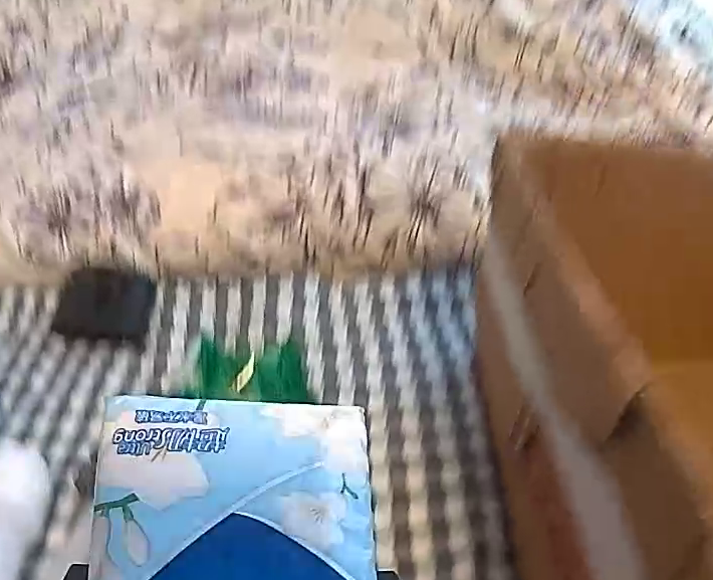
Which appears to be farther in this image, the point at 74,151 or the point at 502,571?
the point at 74,151

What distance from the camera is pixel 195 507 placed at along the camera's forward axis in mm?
99

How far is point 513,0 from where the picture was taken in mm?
582

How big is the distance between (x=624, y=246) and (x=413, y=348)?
0.496ft

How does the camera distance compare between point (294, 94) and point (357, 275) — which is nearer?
point (357, 275)

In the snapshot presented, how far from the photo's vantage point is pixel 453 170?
462mm

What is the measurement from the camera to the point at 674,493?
0.448 ft

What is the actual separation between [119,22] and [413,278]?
47.0 cm

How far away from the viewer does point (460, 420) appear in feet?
1.142

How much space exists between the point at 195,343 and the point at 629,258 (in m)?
0.281

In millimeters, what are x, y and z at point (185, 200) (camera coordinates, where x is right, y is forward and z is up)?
(-121, 439, 68)

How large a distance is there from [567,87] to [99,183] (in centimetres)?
41.0

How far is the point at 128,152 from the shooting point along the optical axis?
474mm

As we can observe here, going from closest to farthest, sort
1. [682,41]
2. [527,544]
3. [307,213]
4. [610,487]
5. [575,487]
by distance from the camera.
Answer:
[610,487], [575,487], [527,544], [307,213], [682,41]

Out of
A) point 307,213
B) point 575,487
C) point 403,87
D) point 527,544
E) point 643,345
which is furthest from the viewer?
point 403,87

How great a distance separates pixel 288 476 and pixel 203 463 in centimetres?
1.5

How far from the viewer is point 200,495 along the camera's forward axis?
0.100 metres

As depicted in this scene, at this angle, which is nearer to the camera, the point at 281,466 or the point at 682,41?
the point at 281,466

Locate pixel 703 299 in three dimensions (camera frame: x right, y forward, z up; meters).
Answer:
(0.228, 0.362, 0.006)

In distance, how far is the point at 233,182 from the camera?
0.444 metres

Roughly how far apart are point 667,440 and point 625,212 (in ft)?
0.698

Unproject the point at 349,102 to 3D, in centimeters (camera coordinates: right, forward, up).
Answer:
(-0.1, 52.3, 16.3)

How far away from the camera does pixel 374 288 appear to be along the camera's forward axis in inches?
17.50
